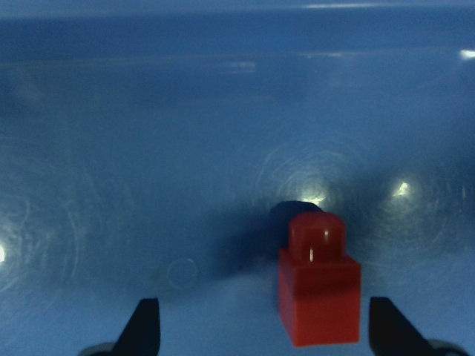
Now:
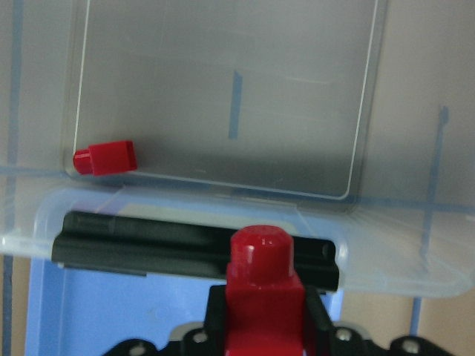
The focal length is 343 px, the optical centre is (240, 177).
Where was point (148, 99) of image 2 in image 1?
out of view
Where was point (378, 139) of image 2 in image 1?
out of view
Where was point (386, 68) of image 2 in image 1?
out of view
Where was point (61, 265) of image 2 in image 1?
out of view
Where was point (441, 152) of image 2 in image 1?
out of view
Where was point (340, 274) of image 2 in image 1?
out of view
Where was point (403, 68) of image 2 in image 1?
out of view
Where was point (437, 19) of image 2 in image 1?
out of view
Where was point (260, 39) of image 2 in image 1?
out of view
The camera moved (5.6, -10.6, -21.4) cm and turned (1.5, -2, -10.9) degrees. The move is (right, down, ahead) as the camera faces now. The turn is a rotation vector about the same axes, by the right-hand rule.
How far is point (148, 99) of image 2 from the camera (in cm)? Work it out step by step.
In image 1: out of view, so can't triangulate
Depth: about 36.9 cm
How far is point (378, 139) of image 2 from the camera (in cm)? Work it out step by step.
In image 1: out of view, so can't triangulate
Depth: about 39.0 cm
